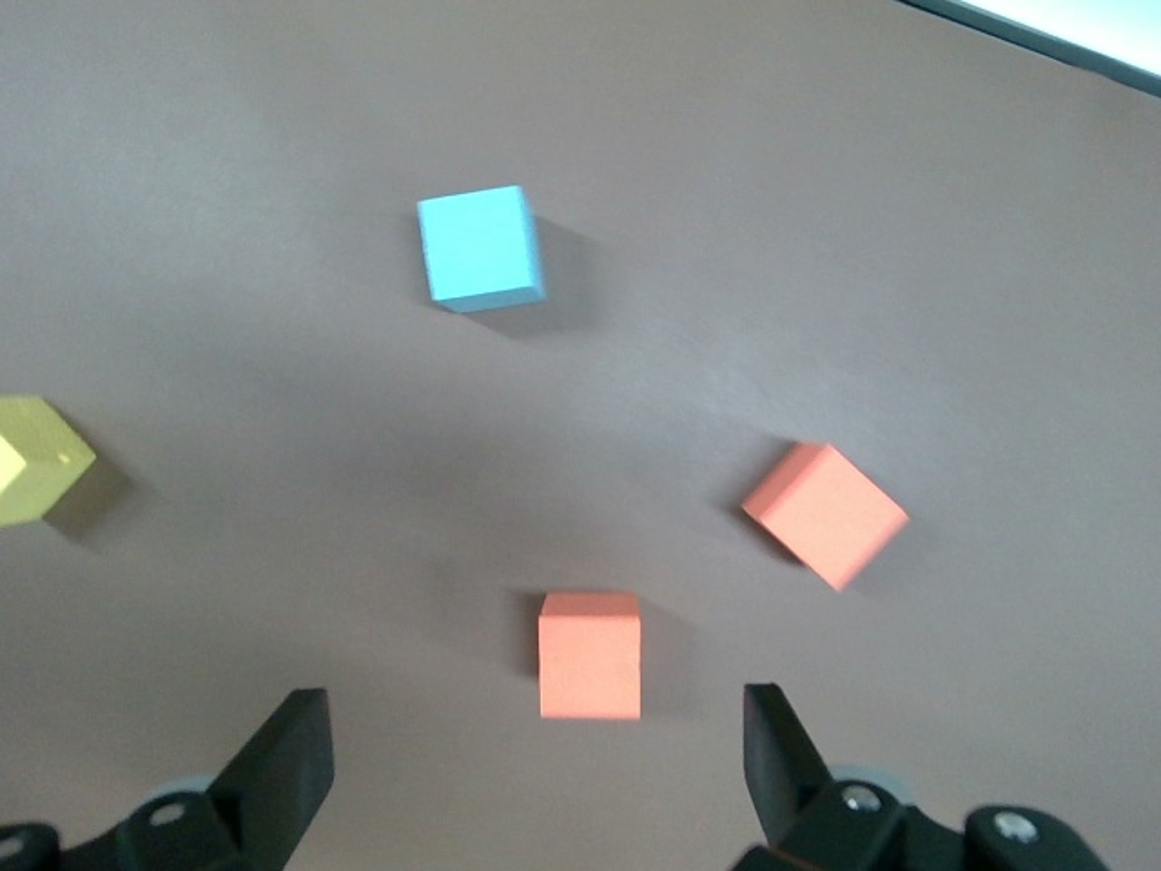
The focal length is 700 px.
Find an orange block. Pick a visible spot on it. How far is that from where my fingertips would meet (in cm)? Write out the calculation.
Where the fingertips would meet: pixel (538, 694), depth ≈ 16.4 cm
Orange block: pixel (592, 654), depth ≈ 41.0 cm
Forward = object depth - fingertip depth = 41.0 - 16.4 = 24.6 cm
Right of the fingertips ≈ 1.5 cm
Down from the fingertips ≈ 6.6 cm
Distance = √(forward² + right² + down²) = √(24.6² + 1.5² + 6.6²) = 25.5 cm
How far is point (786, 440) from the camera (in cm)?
46.0
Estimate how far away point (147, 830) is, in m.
0.099
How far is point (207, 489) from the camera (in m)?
0.480
